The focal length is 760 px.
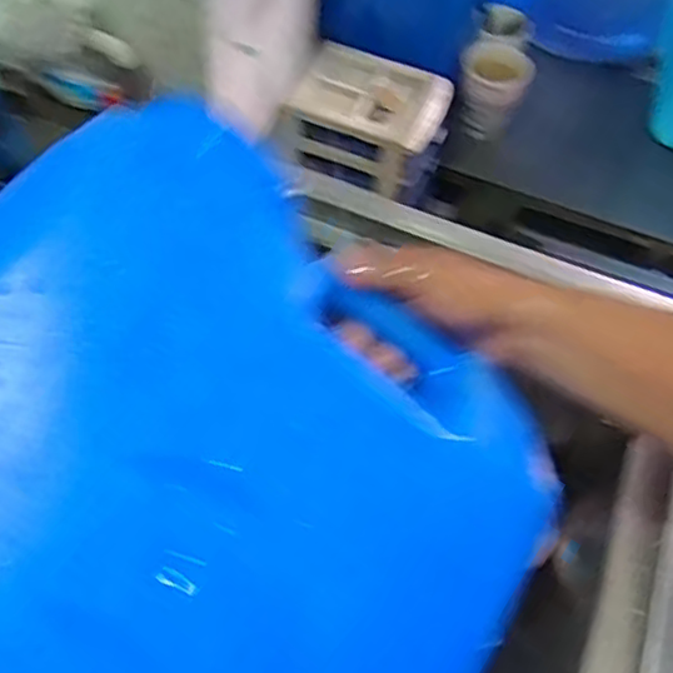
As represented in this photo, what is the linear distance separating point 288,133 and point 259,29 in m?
0.153

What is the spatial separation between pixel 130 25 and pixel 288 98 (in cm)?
24.2

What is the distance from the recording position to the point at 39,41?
0.596m

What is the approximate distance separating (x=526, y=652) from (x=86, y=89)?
0.719 metres

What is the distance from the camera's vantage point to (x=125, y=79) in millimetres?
672

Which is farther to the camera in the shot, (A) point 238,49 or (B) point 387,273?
(A) point 238,49

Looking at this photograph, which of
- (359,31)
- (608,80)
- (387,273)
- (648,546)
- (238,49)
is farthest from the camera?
(608,80)

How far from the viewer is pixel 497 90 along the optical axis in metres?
1.004

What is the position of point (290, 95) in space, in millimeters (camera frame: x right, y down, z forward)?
(-52, -276, 855)

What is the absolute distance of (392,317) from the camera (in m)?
0.458

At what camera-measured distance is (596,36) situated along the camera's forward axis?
3.888ft

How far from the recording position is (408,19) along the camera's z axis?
0.934 metres

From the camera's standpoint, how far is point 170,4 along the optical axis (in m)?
0.612

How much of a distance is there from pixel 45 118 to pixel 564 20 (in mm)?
830

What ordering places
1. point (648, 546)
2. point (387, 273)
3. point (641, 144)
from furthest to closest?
1. point (641, 144)
2. point (648, 546)
3. point (387, 273)

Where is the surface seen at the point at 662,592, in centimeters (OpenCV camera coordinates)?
(21.2, 16.6, 49.6)

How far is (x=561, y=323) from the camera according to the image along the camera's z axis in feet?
1.397

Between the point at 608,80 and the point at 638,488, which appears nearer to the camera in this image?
the point at 638,488

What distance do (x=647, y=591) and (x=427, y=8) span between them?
72.8 cm

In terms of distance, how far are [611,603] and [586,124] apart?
0.758 metres

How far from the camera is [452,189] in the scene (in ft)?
3.376

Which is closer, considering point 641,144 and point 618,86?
point 641,144

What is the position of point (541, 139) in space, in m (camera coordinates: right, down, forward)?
(0.286, -0.276, 1.043)
